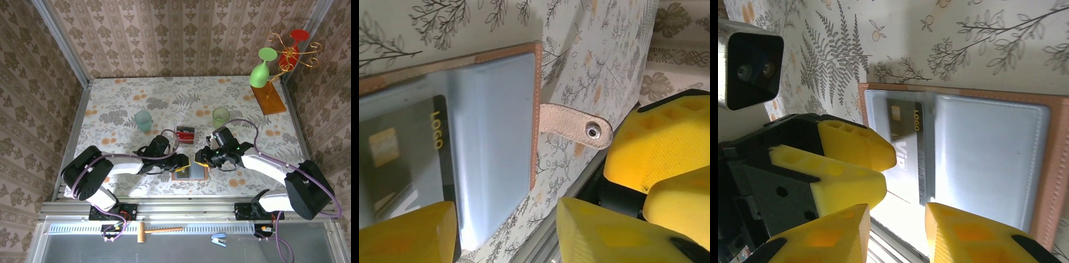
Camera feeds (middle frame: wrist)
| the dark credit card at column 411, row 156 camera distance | 0.091 m. |
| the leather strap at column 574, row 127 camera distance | 0.174 m. |
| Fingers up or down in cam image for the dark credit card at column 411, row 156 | Up. |
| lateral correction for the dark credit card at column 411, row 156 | Left. |
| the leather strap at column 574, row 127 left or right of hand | Right. |
